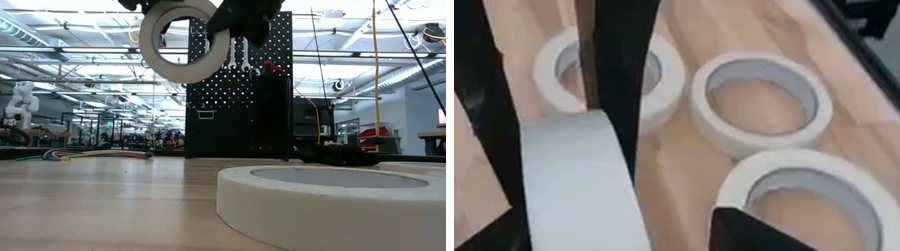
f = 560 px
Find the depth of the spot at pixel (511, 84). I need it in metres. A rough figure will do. 0.43
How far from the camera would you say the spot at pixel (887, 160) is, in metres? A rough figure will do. 0.42
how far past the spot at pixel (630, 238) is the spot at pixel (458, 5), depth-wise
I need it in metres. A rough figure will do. 0.04
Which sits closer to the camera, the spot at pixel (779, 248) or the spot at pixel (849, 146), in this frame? spot at pixel (779, 248)
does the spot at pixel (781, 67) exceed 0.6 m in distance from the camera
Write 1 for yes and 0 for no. 0
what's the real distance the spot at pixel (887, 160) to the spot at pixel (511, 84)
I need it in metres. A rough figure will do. 0.28
